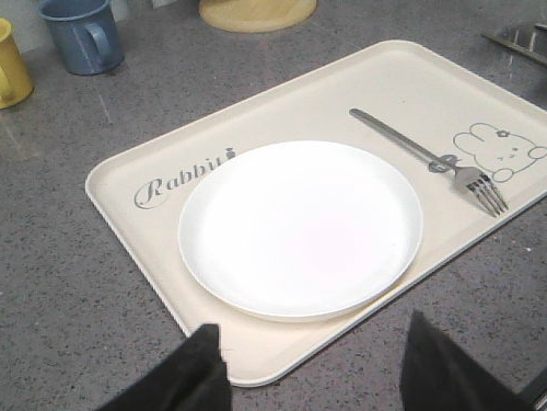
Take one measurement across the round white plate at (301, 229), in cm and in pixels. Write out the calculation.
True size ≈ 17.9 cm
Opposite edges: (179, 231), (421, 231)
Size in the image = 421 − 179 = 242 px
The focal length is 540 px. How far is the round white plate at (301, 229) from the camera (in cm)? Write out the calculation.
Distance from the camera = focal length × true size ÷ size in the image = 540 × 17.9 ÷ 242 = 39.9 cm
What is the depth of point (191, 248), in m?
0.40
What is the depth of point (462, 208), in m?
0.43
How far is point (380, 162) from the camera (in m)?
0.44
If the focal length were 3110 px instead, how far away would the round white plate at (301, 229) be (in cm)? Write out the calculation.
Distance from the camera = focal length × true size ÷ size in the image = 3110 × 17.9 ÷ 242 = 230.0 cm
